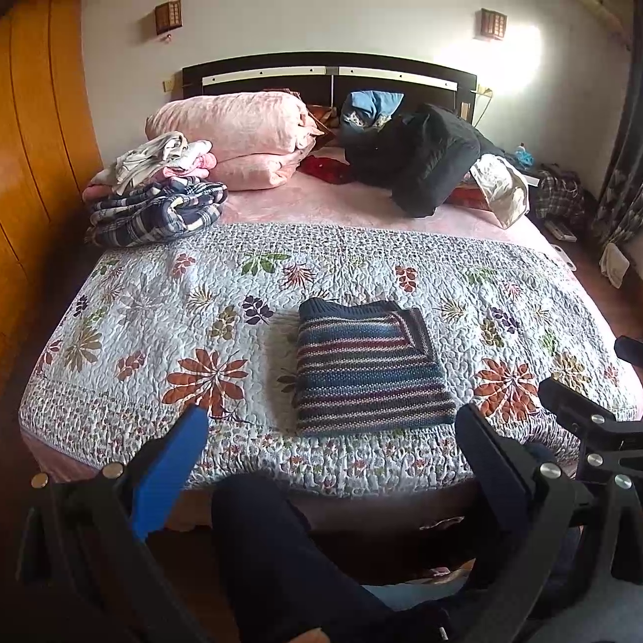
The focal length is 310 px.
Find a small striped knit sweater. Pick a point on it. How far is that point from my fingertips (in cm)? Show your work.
Where the fingertips would meet: at (330, 404), depth ≈ 13.1 cm
Small striped knit sweater: at (369, 371), depth ≈ 49.3 cm
Forward = object depth − fingertip depth = 49.3 − 13.1 = 36.2 cm
Right of the fingertips ≈ 6.3 cm
Down from the fingertips ≈ 4.2 cm
Straight-line distance = √(forward² + right² + down²) = √(36.2² + 6.3² + 4.2²) = 37.0 cm
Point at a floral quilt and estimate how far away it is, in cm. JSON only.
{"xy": [194, 320], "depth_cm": 61.8}
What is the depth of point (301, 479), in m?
0.418
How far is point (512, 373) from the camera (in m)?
0.546
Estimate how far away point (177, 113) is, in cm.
80.2
